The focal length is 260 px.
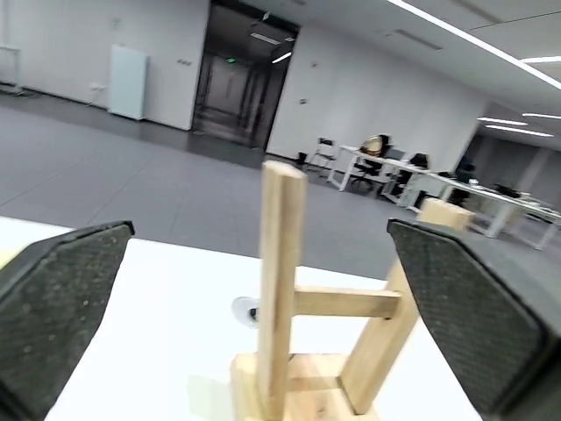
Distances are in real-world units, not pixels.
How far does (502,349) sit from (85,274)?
10.0cm

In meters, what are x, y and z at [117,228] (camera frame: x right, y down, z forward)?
(-0.053, 0.003, 0.089)

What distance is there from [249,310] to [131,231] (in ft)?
1.013

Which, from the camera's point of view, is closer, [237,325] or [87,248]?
[87,248]

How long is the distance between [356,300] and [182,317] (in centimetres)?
22.0

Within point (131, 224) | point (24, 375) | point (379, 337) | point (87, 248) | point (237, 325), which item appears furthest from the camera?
point (237, 325)

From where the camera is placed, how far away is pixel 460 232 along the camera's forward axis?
0.071 m

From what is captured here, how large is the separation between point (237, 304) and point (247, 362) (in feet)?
0.362

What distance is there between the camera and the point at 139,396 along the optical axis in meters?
0.236

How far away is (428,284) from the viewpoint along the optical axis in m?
0.076

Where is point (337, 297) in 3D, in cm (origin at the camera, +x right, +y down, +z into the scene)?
(5.1, 6.5, 21.9)

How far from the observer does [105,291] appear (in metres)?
0.083

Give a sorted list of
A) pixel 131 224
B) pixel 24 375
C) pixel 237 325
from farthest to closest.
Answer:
pixel 237 325 → pixel 131 224 → pixel 24 375

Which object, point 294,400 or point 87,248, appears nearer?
point 87,248

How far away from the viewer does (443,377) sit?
384 mm

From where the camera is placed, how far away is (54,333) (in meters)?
0.061

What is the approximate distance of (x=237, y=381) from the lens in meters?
0.262

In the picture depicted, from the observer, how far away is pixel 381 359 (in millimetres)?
252

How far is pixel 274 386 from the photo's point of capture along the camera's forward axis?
0.713 ft

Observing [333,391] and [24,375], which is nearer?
[24,375]

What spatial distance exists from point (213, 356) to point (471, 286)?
296 mm

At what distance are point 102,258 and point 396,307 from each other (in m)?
0.240

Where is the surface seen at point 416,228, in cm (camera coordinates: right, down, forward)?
(4.4, 0.3, 8.2)
